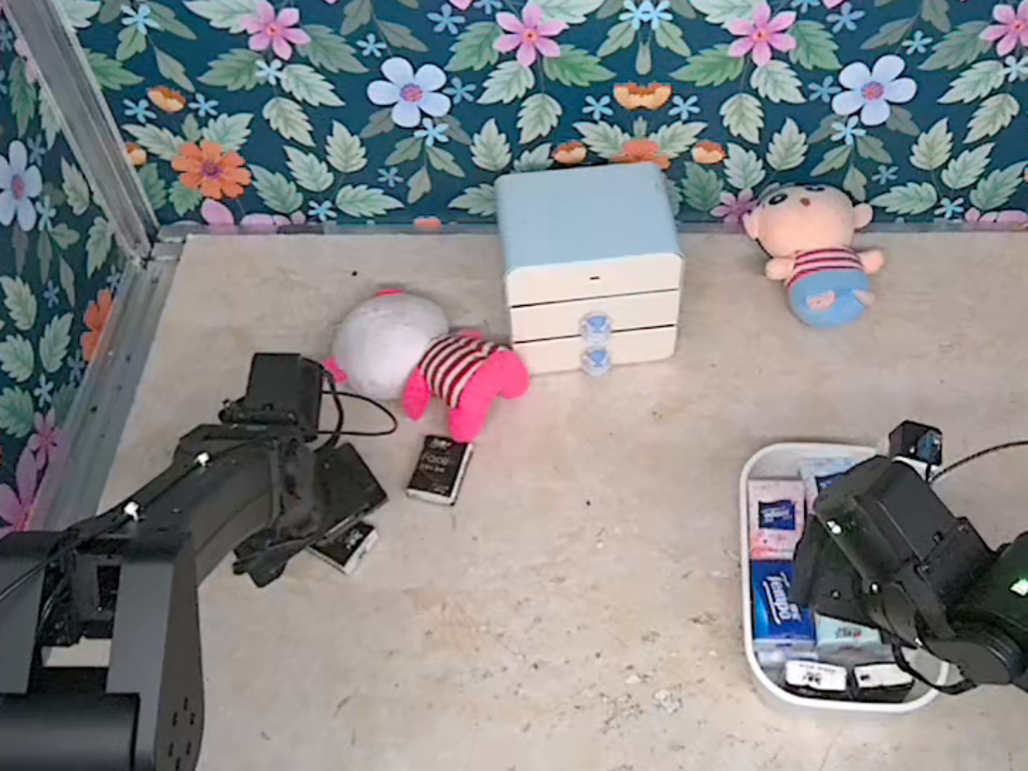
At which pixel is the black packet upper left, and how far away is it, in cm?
(443, 466), 100.6 cm
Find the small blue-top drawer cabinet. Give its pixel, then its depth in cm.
(593, 252), 99.0 cm
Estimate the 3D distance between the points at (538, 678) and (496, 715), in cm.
4.7
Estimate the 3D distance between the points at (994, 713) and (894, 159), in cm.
60.9
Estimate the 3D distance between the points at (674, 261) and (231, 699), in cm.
55.5
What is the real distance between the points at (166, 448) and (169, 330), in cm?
16.0
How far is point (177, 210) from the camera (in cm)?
125.3
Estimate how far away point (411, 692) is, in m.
0.888
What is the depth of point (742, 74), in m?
1.106
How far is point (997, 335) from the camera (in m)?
1.135
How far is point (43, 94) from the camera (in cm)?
107.2
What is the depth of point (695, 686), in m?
0.889
